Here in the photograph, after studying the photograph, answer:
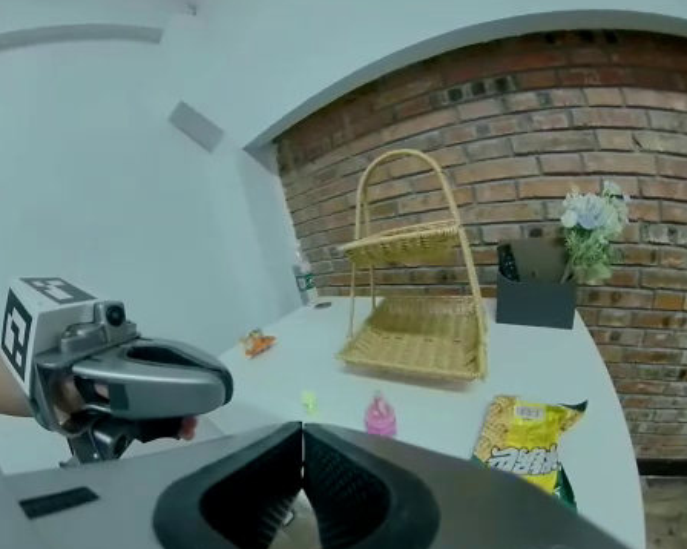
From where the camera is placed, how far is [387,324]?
1.627 ft

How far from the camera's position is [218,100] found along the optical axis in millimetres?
729

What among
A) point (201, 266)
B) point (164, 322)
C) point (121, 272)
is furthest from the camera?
point (201, 266)

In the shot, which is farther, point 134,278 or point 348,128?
point 348,128

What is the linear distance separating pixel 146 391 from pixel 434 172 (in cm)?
79.6

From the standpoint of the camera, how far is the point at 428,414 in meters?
0.271

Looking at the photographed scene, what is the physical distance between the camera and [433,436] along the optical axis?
237mm

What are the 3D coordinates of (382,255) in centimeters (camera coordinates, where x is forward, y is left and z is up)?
(32.5, -5.4, 2.7)

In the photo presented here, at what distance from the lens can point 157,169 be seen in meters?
0.663

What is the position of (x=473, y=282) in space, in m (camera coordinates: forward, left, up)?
(0.307, -0.179, -0.008)

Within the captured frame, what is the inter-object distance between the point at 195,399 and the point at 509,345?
0.478 m

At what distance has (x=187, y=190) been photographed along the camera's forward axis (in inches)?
29.33

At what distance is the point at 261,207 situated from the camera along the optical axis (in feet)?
3.008

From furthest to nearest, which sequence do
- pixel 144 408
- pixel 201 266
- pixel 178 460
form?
pixel 201 266
pixel 144 408
pixel 178 460

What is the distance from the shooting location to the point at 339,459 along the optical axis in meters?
0.072

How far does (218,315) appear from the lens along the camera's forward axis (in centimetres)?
79.0

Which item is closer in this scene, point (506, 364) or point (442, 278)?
point (506, 364)

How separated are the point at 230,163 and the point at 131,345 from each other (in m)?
0.911

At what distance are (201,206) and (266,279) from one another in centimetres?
39.2

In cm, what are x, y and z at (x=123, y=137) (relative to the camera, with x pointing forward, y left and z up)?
(56.2, 75.2, 53.2)

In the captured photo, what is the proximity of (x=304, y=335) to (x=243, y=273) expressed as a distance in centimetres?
44.0

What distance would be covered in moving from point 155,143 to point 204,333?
2.496 ft

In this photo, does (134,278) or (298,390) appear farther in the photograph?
(134,278)
